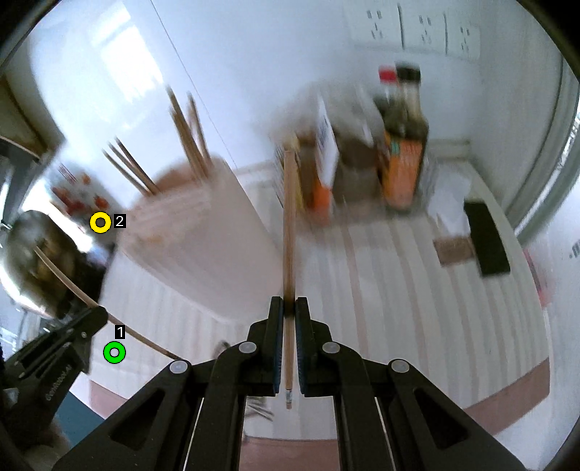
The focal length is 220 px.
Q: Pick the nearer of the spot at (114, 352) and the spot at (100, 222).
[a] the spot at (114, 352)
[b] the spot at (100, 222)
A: [a]
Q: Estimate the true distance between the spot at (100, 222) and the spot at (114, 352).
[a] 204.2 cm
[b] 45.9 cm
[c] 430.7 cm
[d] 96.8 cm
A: [b]
